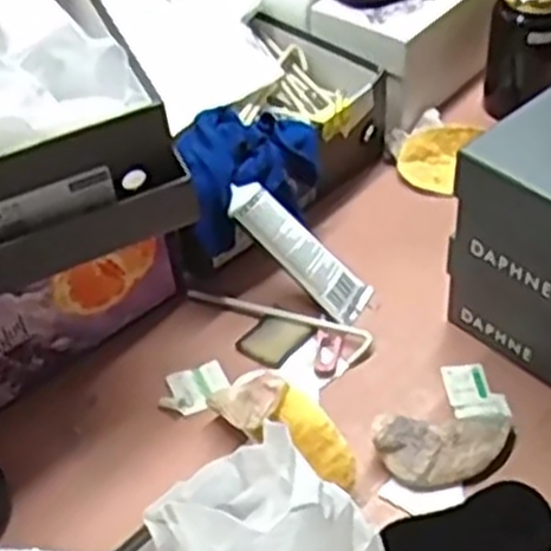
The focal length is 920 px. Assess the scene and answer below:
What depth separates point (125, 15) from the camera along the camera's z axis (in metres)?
1.035

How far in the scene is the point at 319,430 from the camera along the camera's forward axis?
66.3 cm

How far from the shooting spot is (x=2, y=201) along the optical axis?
61.7 centimetres

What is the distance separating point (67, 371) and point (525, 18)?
0.540 m

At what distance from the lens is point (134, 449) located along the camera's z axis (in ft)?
2.312

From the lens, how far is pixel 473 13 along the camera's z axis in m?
0.971

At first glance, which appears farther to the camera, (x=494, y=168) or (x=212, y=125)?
(x=212, y=125)

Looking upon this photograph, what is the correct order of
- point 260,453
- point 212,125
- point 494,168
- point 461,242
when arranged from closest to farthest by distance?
point 260,453, point 494,168, point 461,242, point 212,125

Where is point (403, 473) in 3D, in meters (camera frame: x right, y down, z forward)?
(0.095, 0.147, 0.663)

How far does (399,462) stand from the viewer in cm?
66.4

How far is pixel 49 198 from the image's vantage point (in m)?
0.629

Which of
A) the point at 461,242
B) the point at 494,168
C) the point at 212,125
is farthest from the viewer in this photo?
the point at 212,125

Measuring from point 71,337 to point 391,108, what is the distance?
395 millimetres

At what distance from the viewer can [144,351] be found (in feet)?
2.576

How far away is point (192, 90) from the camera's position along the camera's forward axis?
0.955 meters

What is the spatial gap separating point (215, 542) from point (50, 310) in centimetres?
28.6

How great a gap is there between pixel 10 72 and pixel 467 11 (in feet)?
1.795

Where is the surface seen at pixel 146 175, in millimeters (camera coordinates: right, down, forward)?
(-86, -65, 644)

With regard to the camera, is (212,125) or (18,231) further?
(212,125)

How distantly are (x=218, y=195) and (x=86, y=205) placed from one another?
149mm

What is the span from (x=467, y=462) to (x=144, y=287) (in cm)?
31.1

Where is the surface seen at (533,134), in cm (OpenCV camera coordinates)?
(17.4, -9.4, 62.4)
